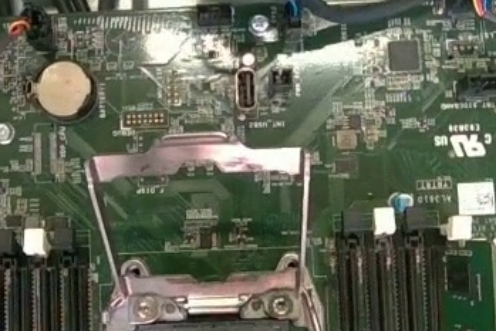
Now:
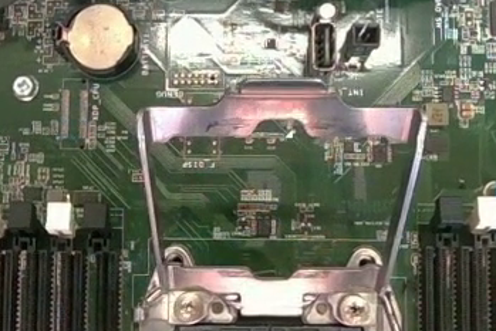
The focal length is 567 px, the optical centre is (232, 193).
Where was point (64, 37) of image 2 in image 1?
[33, 90]
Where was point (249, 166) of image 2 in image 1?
[192, 190]
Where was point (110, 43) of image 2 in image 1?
[71, 93]
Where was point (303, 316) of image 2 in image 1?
[241, 312]
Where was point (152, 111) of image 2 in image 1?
[97, 159]
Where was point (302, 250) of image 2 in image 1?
[238, 258]
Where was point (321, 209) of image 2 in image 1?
[253, 223]
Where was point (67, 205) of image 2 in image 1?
[40, 230]
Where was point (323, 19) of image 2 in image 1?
[245, 66]
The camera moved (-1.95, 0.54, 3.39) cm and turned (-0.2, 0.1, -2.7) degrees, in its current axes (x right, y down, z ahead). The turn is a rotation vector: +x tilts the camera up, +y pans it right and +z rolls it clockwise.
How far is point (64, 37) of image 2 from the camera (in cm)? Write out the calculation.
In image 1: (33, 90)
Lens distortion: small
With the camera's turn undone = (33, 90) rotated by (0.2, -0.1, 2.7) degrees = (37, 79)
Parallax in y = 79 - 37 = 42 px
Pixels from centre = 79 - 193 = -114 px
Depth = (focal length * move down - pixels from centre * move ahead) / parallax = (567 * 0.54 - (-114) * 3.39) / 42 = (306.18 - (-386.46)) / 42 = 692.64 / 42 = 16.5 cm
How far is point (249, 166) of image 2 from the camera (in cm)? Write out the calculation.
In image 1: (192, 190)
Lens distortion: small
With the camera's turn undone = (192, 190) rotated by (0.2, -0.1, 2.7) degrees = (191, 186)
Parallax in x = 191 - 249 = -58 px
Pixels from centre = 191 - 232 = -41 px
Depth = (focal length * move right - pixels from centre * move ahead) / parallax = (567 * (-1.95) - (-41) * 3.39) / (-58) = (-1105.65 - (-138.99)) / (-58) = -966.66 / (-58) = 16.7 cm
